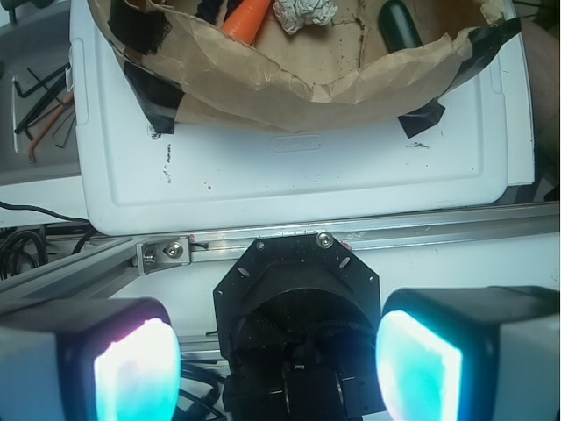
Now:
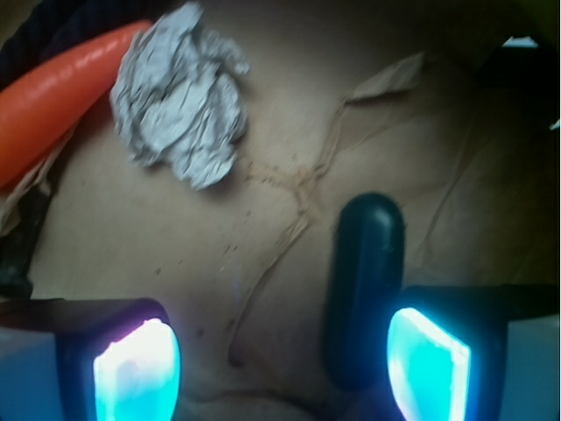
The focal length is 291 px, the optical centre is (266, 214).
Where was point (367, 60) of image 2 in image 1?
out of view
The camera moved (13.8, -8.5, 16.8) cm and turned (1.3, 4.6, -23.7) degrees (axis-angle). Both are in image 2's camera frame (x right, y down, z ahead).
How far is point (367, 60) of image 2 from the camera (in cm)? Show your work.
Match in image 1: out of view, so can't triangulate
Depth ≈ 12.7 cm
